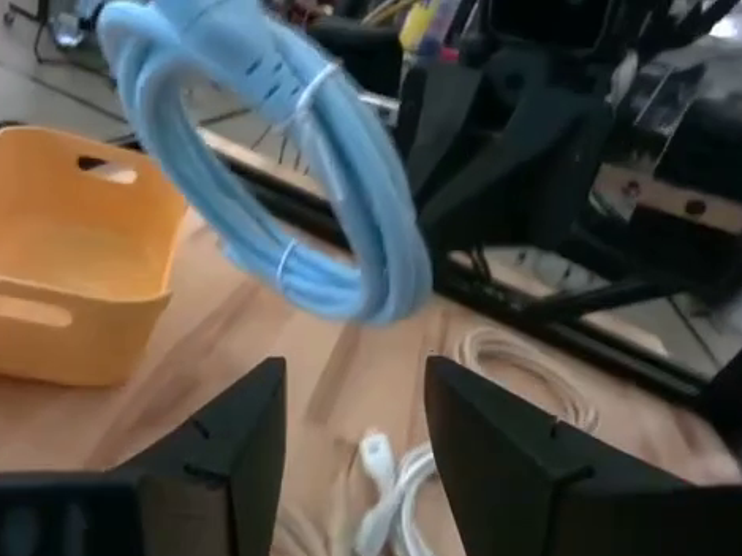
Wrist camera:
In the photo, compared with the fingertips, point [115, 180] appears higher.
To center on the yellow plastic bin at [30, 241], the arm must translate left.
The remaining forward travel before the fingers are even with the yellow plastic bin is 0.289 m.
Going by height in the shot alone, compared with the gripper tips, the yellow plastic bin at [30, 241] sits higher.
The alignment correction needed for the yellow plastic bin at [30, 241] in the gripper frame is 0.231 m to the left and 0.047 m down.
